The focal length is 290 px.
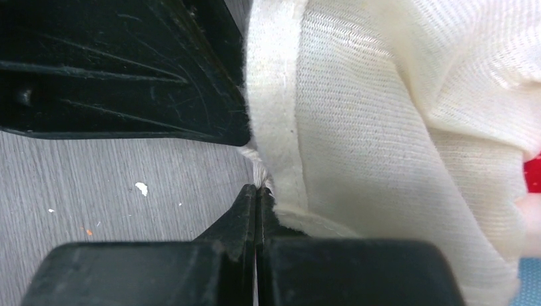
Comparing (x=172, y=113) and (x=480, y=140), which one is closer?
(x=480, y=140)

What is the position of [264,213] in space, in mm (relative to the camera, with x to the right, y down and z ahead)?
(-2, 21, 102)

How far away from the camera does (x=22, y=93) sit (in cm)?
8.0

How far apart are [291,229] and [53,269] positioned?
5.8 centimetres

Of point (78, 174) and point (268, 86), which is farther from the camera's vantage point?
point (78, 174)

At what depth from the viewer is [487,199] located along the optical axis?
0.214 ft

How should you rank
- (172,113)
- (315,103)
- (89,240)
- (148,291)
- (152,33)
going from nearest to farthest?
(148,291) → (315,103) → (152,33) → (172,113) → (89,240)

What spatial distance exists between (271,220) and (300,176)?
32mm

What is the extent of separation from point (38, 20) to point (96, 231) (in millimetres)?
152

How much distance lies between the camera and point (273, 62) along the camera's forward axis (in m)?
0.059

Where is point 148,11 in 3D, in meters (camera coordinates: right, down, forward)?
(-0.032, -0.037, 0.075)

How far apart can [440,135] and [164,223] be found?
16.8cm

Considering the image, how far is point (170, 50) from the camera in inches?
3.30

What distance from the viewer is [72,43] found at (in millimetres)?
78

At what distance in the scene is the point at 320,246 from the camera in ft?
0.113

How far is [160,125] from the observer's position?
0.334 ft

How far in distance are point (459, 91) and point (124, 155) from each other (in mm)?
185

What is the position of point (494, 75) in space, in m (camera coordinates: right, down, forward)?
(0.050, -0.017, 0.065)

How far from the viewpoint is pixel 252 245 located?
0.254ft

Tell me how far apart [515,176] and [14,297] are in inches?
10.59

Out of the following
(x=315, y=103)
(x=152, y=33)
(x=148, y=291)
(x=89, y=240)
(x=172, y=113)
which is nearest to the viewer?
(x=148, y=291)

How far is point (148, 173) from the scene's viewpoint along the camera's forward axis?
18.7 centimetres

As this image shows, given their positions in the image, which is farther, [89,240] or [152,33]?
[89,240]
